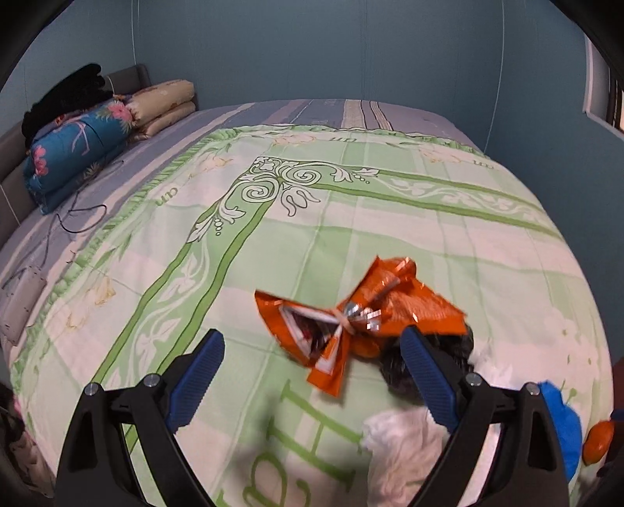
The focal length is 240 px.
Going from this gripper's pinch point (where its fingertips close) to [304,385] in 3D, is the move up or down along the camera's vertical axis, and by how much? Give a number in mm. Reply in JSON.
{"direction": "down", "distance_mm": 63}

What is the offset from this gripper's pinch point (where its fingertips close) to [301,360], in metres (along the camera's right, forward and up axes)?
(-0.008, 0.047, -0.040)

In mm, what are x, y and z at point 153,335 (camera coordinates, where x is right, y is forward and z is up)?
(-167, 204, -74)

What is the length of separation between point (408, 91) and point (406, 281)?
4.893 feet

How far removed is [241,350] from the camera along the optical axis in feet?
0.66

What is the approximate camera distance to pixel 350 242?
0.29 m

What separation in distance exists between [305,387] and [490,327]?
199 mm

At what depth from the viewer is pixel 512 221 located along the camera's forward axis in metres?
0.29

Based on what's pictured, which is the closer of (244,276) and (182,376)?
(182,376)

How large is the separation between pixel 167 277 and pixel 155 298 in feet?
0.11

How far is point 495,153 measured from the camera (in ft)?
3.42

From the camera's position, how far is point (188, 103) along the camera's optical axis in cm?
125.0

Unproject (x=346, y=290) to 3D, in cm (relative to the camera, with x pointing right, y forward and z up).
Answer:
(3.5, 24.3, -2.6)

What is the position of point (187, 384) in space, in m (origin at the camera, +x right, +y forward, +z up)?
(-0.045, 0.071, -0.043)

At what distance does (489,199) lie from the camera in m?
0.33

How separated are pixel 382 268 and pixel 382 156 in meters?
0.37

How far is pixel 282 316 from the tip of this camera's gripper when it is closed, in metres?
0.04

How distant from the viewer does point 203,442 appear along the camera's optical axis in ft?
0.45

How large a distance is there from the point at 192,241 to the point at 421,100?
4.948 ft

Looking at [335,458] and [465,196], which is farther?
[465,196]

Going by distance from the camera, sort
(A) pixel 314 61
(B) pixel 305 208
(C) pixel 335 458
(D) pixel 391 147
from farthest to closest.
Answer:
1. (A) pixel 314 61
2. (D) pixel 391 147
3. (B) pixel 305 208
4. (C) pixel 335 458

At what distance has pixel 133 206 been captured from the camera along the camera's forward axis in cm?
38.1

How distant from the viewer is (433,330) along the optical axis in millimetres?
132

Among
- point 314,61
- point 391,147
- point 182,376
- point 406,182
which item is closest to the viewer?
point 182,376

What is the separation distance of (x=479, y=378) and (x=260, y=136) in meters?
0.66

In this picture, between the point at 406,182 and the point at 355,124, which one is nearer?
the point at 406,182

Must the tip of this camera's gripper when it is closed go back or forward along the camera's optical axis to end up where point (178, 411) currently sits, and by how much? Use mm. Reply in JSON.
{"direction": "back", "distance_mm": 71}
